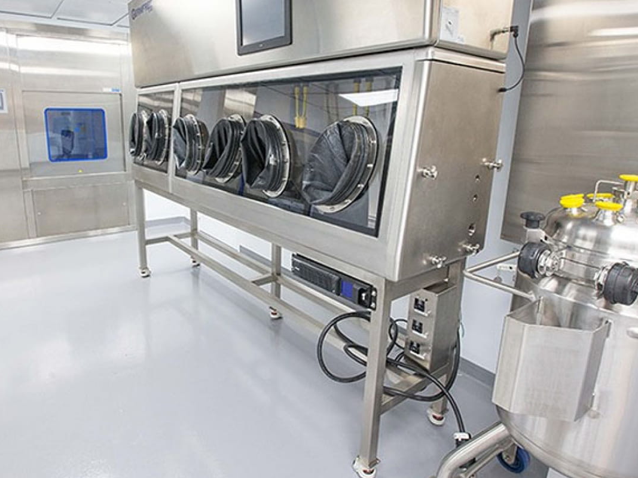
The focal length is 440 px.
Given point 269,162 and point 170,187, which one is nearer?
point 269,162

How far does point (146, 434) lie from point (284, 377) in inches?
30.9

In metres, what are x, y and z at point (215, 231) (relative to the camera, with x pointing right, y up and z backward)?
(-1.14, 0.08, -4.75)

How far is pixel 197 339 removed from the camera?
9.21 feet

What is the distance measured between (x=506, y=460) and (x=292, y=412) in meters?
0.96

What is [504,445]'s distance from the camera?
4.93 ft

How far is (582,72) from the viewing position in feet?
5.76

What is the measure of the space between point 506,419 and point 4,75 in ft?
16.9

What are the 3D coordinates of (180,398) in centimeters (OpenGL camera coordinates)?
(-72, -83, -222)

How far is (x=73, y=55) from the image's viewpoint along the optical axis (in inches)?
178

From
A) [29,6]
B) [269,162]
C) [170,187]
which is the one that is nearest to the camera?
[269,162]

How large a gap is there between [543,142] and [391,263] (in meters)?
0.96

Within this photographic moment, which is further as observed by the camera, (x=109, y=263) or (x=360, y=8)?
(x=109, y=263)

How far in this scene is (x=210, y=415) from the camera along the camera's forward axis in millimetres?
2113

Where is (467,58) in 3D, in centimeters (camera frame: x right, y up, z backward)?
(49, 59, -148)

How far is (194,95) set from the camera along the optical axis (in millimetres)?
2636

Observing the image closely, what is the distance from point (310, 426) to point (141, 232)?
2399 mm

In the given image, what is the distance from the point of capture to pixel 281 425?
6.80ft

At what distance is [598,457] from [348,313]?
115 cm

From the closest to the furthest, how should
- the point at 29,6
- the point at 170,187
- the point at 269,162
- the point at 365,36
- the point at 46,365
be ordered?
the point at 365,36 < the point at 269,162 < the point at 46,365 < the point at 170,187 < the point at 29,6

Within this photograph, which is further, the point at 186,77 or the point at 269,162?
the point at 186,77

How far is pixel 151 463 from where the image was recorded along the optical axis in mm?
1803

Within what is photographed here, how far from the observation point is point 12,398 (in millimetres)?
2145
